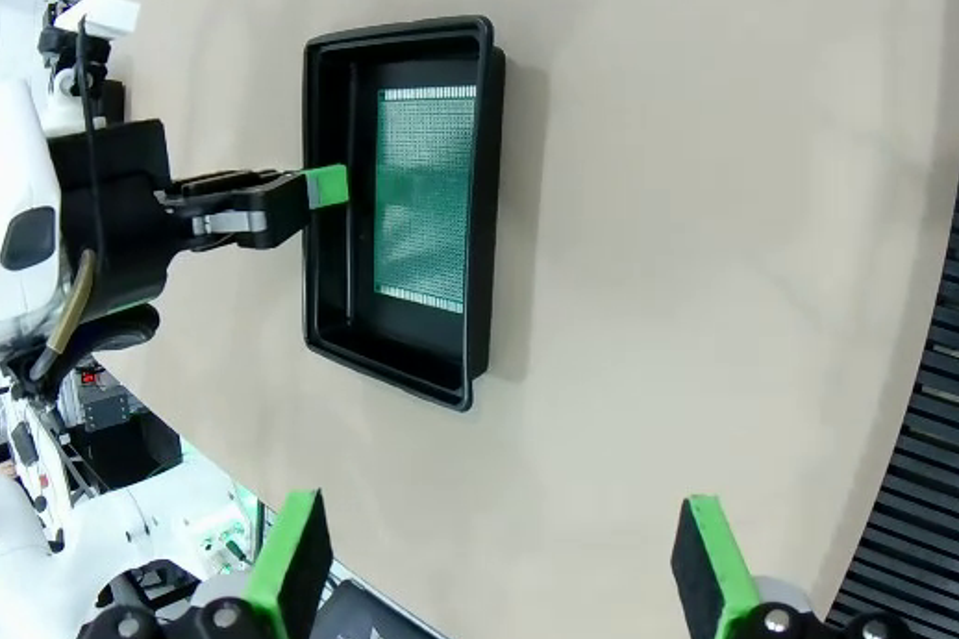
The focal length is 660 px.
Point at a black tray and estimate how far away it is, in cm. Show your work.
Location: (404, 99)
Edges: (404, 25), (404, 389)
Size in the image = 389 - 25 = 364 px
Real size ~ 19.3 cm
Depth = focal length * real size / size in the image = 660 * 19.3 / 364 = 35.0 cm
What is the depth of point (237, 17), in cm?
45.4
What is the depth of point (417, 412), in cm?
39.8
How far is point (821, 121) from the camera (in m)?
0.224
